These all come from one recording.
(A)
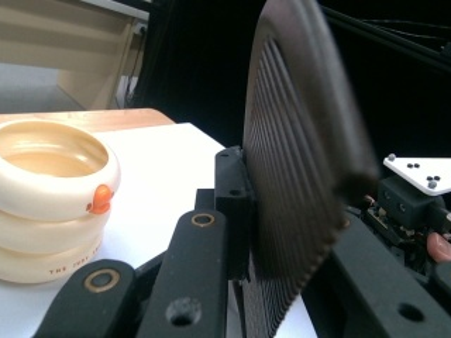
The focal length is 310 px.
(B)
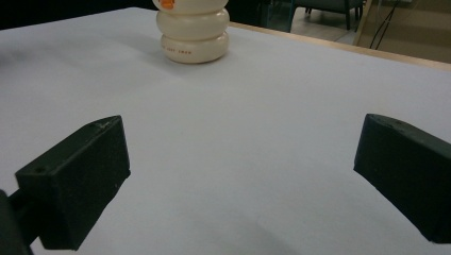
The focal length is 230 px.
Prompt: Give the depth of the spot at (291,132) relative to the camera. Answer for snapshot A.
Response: 64mm

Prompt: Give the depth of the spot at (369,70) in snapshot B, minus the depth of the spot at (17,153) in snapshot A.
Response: 68mm

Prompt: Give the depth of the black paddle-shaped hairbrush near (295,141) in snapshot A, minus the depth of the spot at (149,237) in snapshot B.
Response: -72mm

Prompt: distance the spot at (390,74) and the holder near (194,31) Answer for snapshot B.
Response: 259mm

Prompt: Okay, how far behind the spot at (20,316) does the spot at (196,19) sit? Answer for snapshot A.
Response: 1166mm

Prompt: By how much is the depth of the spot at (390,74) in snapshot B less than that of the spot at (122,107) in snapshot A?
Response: 1592mm

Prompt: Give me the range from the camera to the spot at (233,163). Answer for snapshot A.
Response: 119mm

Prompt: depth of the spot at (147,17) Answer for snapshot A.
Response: 1431mm

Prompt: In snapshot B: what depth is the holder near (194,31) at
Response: 298mm

